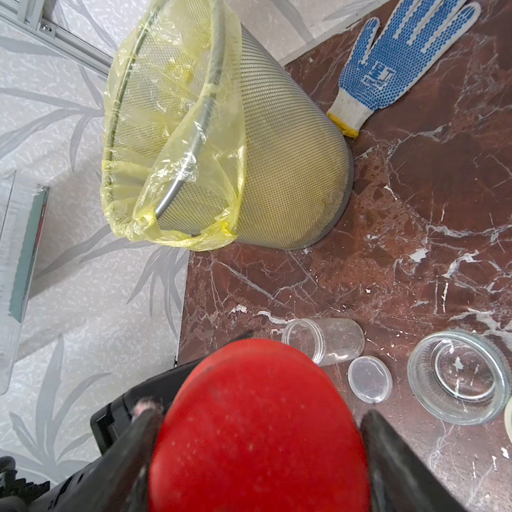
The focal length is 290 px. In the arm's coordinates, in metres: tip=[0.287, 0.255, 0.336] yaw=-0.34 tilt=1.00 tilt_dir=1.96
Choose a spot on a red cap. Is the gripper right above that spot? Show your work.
Red cap: at (256, 425)
Going straight down, the gripper lands at: (258, 422)
Error right in the picture ≈ 0.018 m
Error up in the picture ≈ 0.006 m
Picture right, in the arm's axes = (cos(yaw), sin(yaw)) = (cos(-0.34), sin(-0.34)) = (0.943, -0.333)
Picture up, in the arm's axes = (-sin(yaw), cos(yaw)) = (0.333, 0.943)
Move = error right · picture right + error up · picture up = 0.018 · (0.943, -0.333) + 0.006 · (0.333, 0.943) = (0.019, 0.000) m
New position = tip + move = (0.287, 0.255) + (0.019, 0.000) = (0.306, 0.255) m
Distance to move = √(0.019² + 0.000²) = 0.019 m
Lined up (within 0.02 m)? 0.019 < 0.02, so yes
